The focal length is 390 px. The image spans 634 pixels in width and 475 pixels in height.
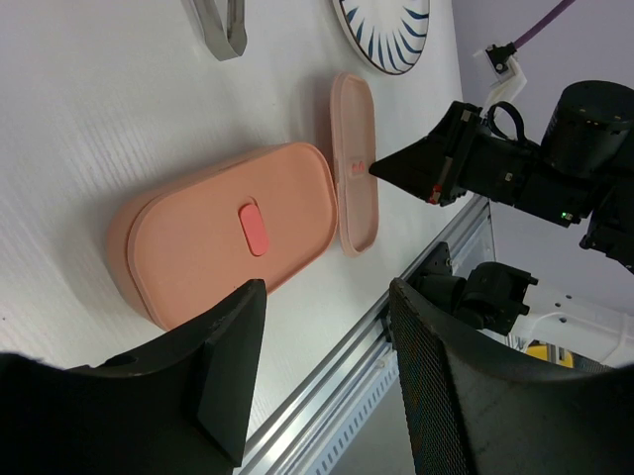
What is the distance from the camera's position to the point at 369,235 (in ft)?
1.487

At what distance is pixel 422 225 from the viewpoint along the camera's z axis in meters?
0.592

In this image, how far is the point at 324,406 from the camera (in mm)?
453

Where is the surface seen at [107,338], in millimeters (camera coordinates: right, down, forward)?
(-148, 70, 265)

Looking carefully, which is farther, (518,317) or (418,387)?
(518,317)

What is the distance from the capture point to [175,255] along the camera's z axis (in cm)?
24.3

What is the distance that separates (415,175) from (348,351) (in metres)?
0.227

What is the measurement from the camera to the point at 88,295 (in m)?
0.254

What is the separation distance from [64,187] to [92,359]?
0.380 ft

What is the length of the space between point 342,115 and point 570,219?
8.86 inches

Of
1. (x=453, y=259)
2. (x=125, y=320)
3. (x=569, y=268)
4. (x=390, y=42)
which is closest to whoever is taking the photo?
(x=125, y=320)

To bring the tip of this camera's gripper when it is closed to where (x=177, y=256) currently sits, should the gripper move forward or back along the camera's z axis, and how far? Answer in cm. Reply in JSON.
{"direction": "forward", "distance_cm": 9.6}

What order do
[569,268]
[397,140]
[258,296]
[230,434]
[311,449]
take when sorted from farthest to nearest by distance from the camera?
[569,268]
[397,140]
[311,449]
[258,296]
[230,434]

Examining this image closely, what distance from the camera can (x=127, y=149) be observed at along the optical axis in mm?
264

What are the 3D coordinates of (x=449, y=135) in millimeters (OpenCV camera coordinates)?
(123, -100, 373)

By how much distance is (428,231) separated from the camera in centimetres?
60.8

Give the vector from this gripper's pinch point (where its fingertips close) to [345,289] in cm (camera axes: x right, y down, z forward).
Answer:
(2.7, 4.2, 31.2)

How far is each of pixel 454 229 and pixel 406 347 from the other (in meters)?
0.597

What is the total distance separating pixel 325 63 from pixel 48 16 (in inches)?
9.65

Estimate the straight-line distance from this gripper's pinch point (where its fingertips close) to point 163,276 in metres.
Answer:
0.133

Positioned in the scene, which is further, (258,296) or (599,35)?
(599,35)

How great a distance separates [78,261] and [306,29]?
0.955 feet

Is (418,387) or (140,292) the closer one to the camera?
(418,387)

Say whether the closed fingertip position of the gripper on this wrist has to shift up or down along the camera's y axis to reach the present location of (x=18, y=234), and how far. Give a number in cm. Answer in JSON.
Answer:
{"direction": "up", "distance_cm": 2.2}

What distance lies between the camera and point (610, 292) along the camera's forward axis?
0.725 m

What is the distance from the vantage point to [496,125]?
375 mm

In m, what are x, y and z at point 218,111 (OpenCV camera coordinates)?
(-0.084, -0.103, 0.313)
